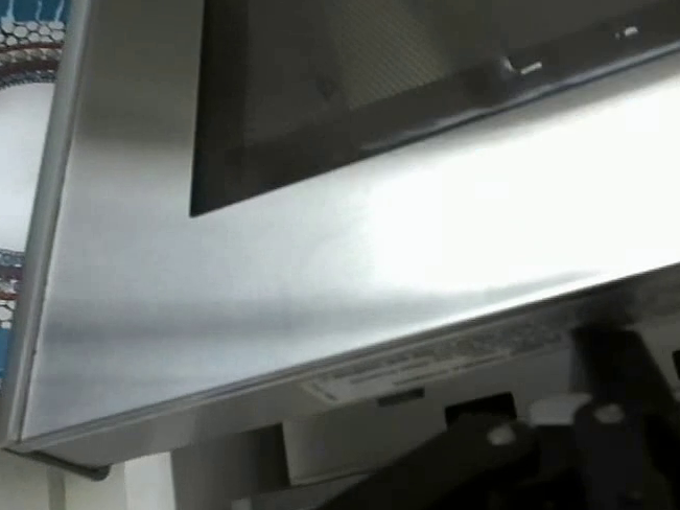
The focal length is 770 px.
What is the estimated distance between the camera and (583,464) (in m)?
0.103

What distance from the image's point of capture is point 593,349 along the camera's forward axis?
0.480 ft

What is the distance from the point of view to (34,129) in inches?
29.92

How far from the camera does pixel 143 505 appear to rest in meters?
0.263

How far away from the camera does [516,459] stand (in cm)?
11.1

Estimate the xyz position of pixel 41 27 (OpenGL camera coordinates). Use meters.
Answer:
(-0.275, 0.213, -0.790)

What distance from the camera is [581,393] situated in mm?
142

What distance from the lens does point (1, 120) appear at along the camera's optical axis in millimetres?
761

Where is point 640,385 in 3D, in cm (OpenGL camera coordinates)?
(5.4, -2.3, -13.0)

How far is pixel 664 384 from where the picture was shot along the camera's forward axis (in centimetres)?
13.1

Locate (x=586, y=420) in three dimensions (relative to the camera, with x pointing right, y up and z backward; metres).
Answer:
(0.040, -0.027, -0.119)

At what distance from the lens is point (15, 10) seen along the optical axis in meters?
0.793
